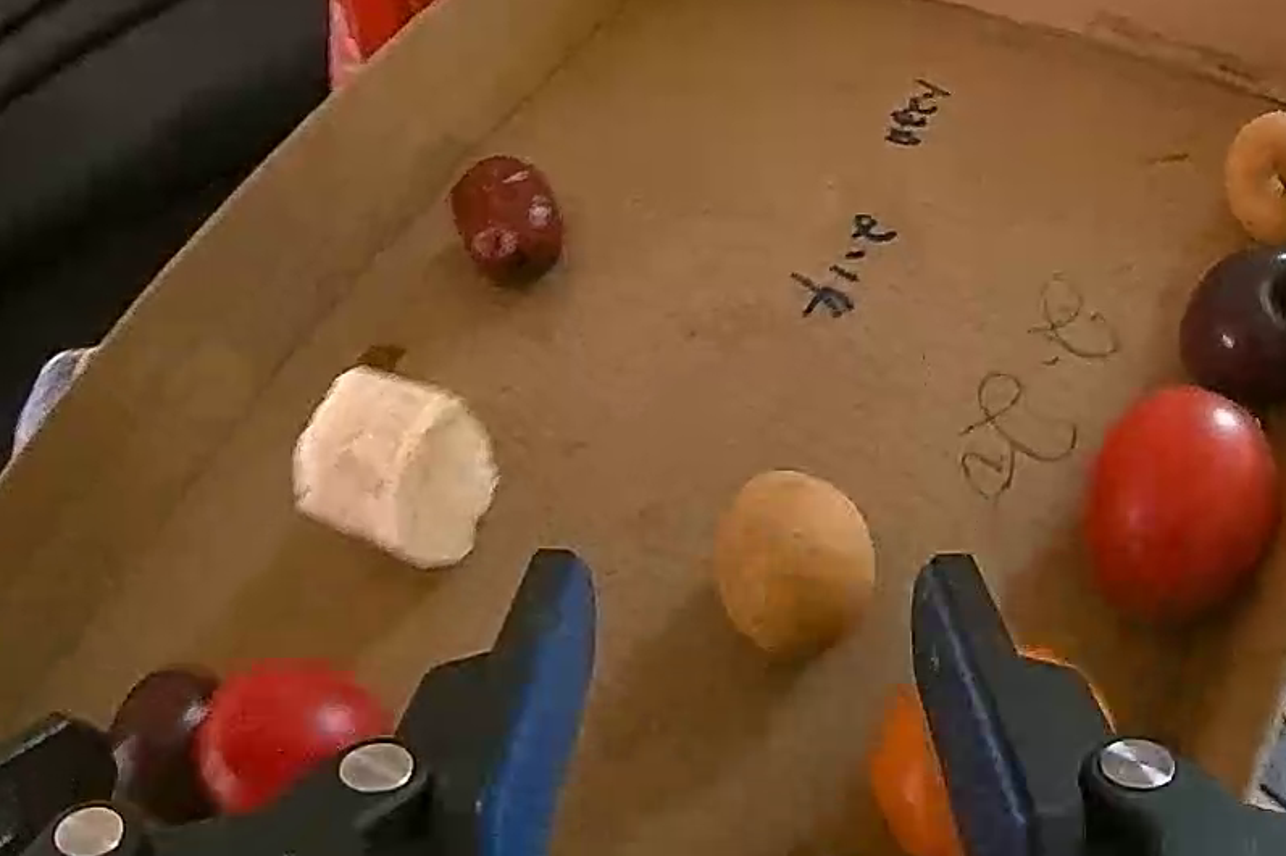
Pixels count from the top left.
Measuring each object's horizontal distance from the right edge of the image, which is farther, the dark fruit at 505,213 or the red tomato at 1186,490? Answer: the dark fruit
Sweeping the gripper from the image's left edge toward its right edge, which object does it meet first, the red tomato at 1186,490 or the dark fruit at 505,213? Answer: the dark fruit
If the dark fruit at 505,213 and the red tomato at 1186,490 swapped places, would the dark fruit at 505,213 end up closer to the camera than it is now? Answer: yes
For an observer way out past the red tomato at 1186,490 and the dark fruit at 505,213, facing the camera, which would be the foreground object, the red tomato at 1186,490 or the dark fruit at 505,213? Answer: the dark fruit
